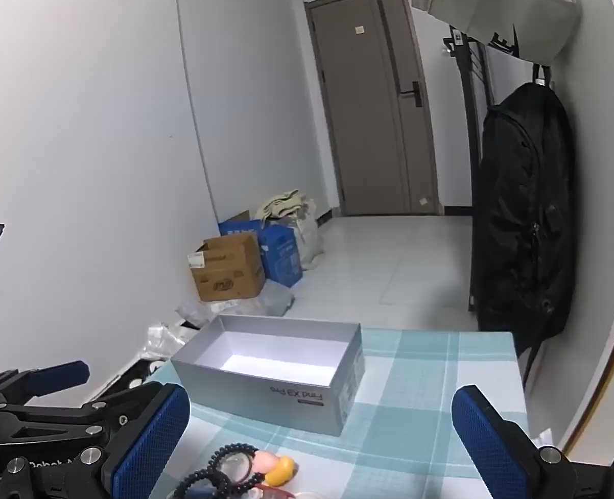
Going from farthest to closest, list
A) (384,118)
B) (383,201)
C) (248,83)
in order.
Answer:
(383,201) → (384,118) → (248,83)

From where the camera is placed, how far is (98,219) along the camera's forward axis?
0.919 m

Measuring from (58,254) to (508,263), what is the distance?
1.159 m

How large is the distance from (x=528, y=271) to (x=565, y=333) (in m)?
0.142

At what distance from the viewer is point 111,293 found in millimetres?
955

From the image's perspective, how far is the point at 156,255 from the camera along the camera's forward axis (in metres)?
1.151

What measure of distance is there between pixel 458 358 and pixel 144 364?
109.2 centimetres

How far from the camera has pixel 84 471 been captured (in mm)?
47

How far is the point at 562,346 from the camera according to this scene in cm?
38.6

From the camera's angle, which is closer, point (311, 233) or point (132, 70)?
point (132, 70)

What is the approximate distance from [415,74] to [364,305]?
1.854 m

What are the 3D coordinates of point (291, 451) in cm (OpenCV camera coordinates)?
(-1.5, 17.3, 23.2)

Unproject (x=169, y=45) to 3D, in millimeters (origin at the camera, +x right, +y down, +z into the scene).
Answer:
(-624, -953, 1113)

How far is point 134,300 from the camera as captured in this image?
3.420ft

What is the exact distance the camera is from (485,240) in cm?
45.6

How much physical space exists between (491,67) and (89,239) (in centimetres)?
170.7

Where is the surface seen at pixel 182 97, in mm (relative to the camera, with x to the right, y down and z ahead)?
(-561, -704, 1234)

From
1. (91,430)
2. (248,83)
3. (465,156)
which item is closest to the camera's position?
(91,430)

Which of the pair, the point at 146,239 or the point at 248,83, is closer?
the point at 146,239

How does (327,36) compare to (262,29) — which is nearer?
(262,29)

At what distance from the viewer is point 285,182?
2069mm

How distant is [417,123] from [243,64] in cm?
133.1

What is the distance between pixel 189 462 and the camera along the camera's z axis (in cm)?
22.8
